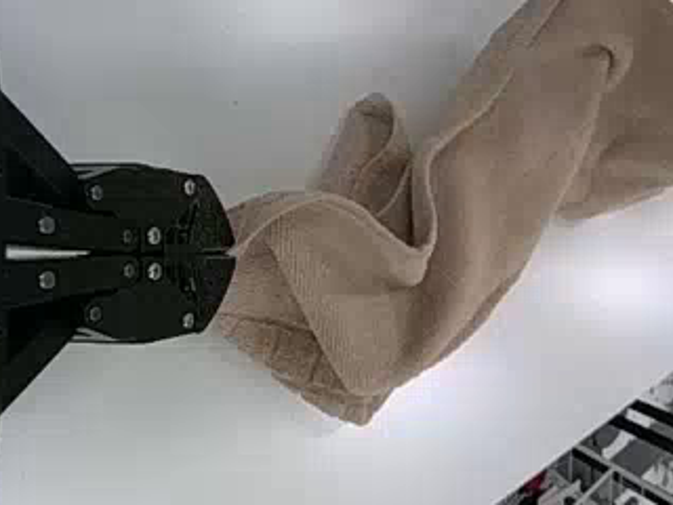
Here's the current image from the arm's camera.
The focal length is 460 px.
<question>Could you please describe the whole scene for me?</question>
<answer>A black gripper reaches in from the left and its closed tip meets a crumpled tan cloth lying on a smooth white surface. The cloth is folded and twisted, stretching towards the upper right. Beyond the edge of the surface, at the lower right, there is a cluttered area with dark and light bars.</answer>
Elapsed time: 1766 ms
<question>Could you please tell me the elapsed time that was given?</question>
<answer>The elapsed time given is 1766 ms.</answer>
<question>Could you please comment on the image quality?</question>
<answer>The image is a little soft and grainy, with bright glare on the white surface.</answer>
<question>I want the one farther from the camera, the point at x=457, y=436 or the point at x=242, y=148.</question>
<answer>The point at x=457, y=436 sits farther back.</answer>
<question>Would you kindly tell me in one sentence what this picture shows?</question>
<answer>The picture shows a black robotic gripper at the edge of a rumpled, brownish piece of fabric on a white surface.</answer>
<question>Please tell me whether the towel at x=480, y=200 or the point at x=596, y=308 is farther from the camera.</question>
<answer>Looks like the point at x=596, y=308.</answer>
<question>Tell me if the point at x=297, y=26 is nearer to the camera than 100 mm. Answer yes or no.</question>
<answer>no</answer>
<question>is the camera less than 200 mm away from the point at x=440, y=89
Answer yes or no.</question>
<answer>no</answer>
